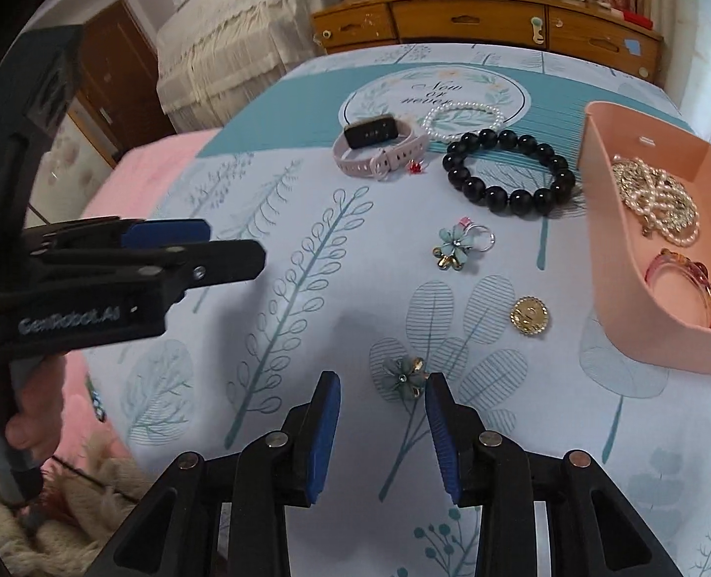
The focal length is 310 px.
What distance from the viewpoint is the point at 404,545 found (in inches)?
3.81

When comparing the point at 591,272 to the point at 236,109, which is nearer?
the point at 591,272

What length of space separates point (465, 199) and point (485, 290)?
0.07 m

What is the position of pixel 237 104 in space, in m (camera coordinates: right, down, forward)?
(-0.654, -0.993, 1.333)

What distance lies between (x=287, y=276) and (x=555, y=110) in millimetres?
287

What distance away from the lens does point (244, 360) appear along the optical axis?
17.2 centimetres

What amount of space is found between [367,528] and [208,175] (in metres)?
0.38

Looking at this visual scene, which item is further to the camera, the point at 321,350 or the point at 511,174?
the point at 511,174

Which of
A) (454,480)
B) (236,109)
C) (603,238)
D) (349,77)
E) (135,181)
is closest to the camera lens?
(454,480)

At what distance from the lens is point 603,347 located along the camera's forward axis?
4.31 inches

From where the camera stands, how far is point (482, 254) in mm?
157

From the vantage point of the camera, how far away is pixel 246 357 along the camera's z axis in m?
0.17

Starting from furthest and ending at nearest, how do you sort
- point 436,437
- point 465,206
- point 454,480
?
1. point 465,206
2. point 436,437
3. point 454,480

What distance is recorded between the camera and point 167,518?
4.9cm

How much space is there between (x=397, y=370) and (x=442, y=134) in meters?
0.20

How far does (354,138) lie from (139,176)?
3.908 ft

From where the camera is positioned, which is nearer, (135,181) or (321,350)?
(321,350)

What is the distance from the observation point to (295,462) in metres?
0.07

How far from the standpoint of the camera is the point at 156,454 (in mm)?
156

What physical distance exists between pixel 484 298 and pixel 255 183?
23.3 centimetres

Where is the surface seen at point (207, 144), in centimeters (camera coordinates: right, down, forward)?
(-23.6, -22.9, 40.1)

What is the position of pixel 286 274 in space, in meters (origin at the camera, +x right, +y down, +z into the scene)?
(-0.045, -0.009, 0.194)

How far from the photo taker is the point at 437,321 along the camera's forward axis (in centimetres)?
14.6
